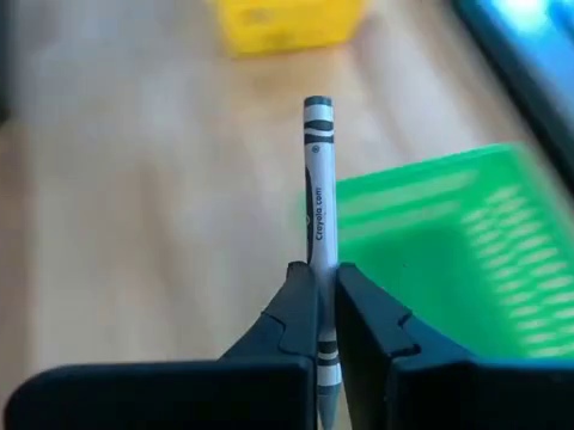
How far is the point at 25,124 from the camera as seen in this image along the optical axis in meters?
0.254

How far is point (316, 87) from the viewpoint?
0.277m

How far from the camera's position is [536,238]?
18.2 cm

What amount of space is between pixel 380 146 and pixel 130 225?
0.538 feet

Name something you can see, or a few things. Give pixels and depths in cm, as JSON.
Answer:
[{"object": "green bin", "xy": [468, 250], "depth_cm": 21.9}, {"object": "grey crayon", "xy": [317, 179], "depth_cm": 9.9}]

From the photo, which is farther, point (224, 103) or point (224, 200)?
point (224, 103)

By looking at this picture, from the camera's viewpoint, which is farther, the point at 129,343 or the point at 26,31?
the point at 26,31

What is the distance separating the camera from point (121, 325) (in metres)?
0.202

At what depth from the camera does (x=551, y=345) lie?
0.182 metres

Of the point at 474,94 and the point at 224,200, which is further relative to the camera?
the point at 474,94

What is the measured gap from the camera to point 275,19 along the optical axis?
253mm

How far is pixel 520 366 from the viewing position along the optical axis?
36mm

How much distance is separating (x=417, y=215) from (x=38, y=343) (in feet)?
0.683

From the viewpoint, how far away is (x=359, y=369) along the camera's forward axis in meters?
0.074

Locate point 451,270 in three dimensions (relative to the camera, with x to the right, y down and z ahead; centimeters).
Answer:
(9.2, 3.1, 21.6)

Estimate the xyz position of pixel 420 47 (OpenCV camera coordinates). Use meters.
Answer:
(0.104, -0.131, 0.298)

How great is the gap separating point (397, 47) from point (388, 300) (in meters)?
0.270

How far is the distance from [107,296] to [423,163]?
0.581 feet
